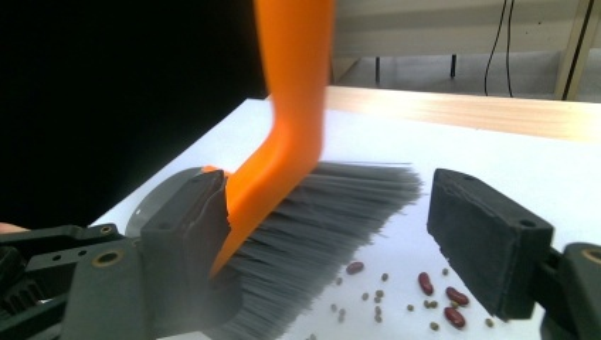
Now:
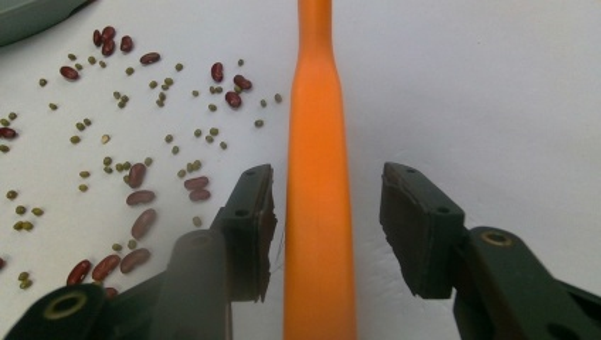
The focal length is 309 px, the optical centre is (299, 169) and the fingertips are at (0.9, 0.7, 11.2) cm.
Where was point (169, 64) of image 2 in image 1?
[374, 273]
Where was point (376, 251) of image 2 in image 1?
out of view
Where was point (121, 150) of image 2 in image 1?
out of view
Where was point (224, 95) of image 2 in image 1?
[442, 311]
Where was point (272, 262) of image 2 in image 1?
out of view
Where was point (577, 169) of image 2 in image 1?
out of view
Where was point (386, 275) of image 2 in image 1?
out of view
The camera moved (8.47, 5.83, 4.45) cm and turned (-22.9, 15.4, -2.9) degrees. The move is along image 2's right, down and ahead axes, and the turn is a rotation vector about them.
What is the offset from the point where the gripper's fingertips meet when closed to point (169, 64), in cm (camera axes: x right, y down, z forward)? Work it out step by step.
Match in image 1: (374, 273)
Lens distortion: small
With the camera's turn undone = (374, 273) rotated by (22.9, -15.4, 2.9) degrees = (285, 145)
Disparity in x = 285 − 169 = 116 px
Pixels from centre = 285 − 299 = -14 px
Depth = (focal length × move right − pixels from centre × move ahead) / disparity = (309 × 8.47 − (-14) × 4.45) / 116 = (2617.23 − (-62.3)) / 116 = 2679.53 / 116 = 23.1 cm
Right of the camera = (x − centre x) × depth / focal length = (169 − 299) × 23.1 / 309 = -9.7 cm
Down from the camera = (y − centre y) × depth / focal length = (64 − 169) × 23.1 / 309 = -7.8 cm
From the fingertips = (right, down, depth) − fingertips = (-9.7, -7.8, 23.1) − (0.9, 0.7, 11.2) = (-10.6, -8.5, 11.9) cm
Would the fingertips close on that exact spot? no
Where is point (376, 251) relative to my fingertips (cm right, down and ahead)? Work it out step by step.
Match in image 1: out of view, so can't triangulate
Estimated depth ≈ 16.2 cm
Right of the camera = (x − centre x) × depth / focal length = (376 − 299) × 16.2 / 309 = 4.0 cm
Down from the camera = (y − centre y) × depth / focal length = (251 − 169) × 16.2 / 309 = 4.3 cm
From the fingertips = (right, down, depth) − fingertips = (4.0, 4.3, 16.2) − (0.9, 0.7, 11.2) = (3.1, 3.6, 5.0) cm
Would the fingertips close on that exact spot? no
